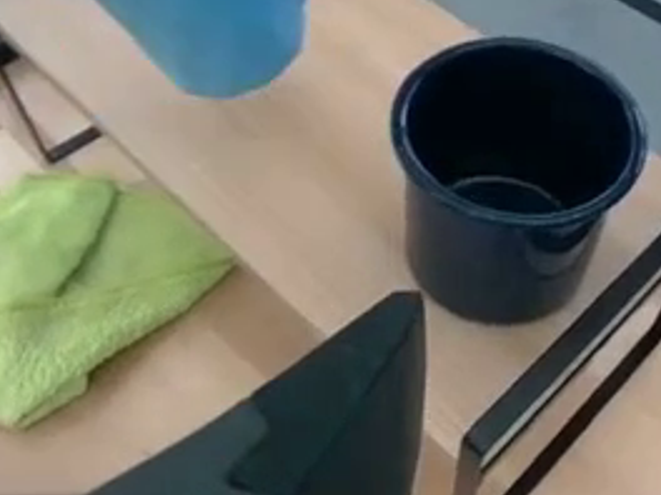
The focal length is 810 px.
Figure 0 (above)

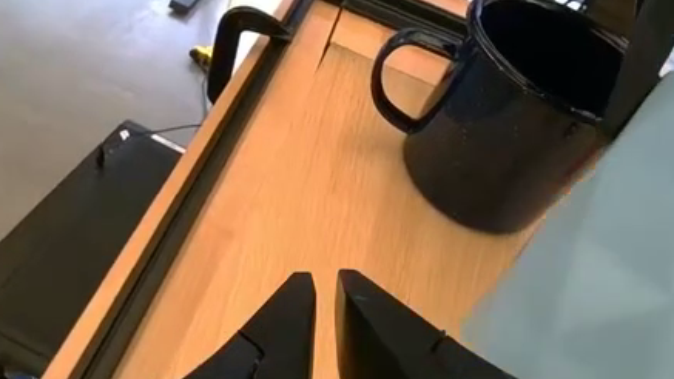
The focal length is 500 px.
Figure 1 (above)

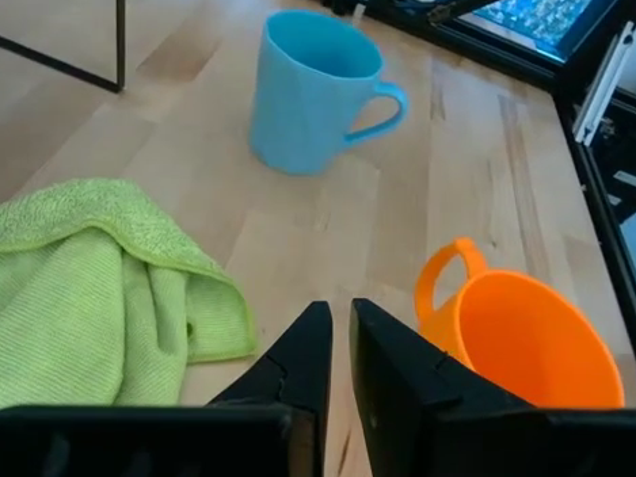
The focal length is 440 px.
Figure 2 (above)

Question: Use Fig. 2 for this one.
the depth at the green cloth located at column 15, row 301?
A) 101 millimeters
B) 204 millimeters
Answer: B)

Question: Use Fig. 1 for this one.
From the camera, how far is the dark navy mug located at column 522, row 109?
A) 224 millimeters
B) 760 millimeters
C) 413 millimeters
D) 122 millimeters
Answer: A)

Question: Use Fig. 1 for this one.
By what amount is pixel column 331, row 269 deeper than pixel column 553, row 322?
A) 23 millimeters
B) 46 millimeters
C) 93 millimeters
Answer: C)

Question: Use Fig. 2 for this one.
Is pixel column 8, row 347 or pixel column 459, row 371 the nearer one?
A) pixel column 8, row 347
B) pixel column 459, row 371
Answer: B)

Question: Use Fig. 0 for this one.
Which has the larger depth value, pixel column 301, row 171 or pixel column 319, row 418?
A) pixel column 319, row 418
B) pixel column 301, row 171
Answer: B)

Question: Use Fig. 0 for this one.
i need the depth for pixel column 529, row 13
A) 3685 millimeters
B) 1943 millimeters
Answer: B)

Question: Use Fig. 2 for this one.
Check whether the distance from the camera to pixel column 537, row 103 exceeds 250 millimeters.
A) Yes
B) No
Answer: A)

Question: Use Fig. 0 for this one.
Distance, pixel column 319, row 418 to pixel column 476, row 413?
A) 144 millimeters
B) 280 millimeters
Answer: B)

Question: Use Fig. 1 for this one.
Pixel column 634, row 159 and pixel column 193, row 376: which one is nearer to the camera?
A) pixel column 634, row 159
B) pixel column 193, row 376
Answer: B)

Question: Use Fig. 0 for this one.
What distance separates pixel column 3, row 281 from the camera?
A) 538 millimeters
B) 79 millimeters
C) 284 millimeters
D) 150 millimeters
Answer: A)

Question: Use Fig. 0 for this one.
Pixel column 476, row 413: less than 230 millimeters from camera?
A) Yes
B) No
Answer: B)

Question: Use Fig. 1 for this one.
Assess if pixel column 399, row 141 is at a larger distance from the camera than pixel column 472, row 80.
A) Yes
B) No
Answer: A)

